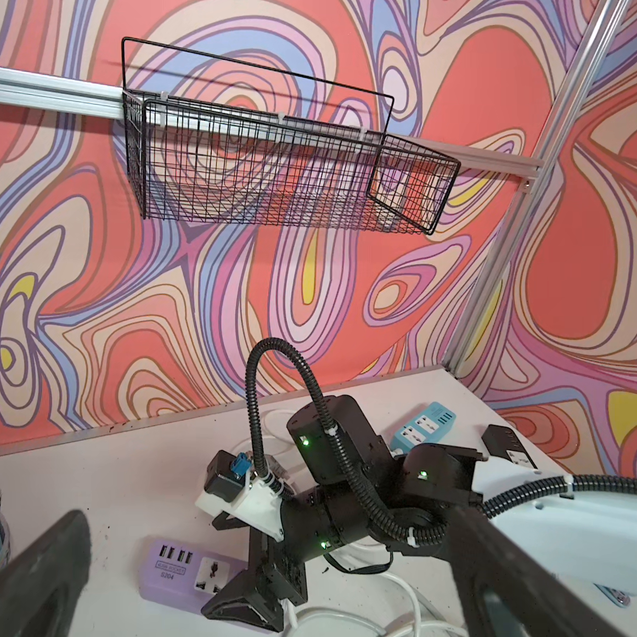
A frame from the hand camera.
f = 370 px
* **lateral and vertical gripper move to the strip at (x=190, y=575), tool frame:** left: 8.7 centimetres / down: 33.5 centimetres
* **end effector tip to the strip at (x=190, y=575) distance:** 39.4 centimetres
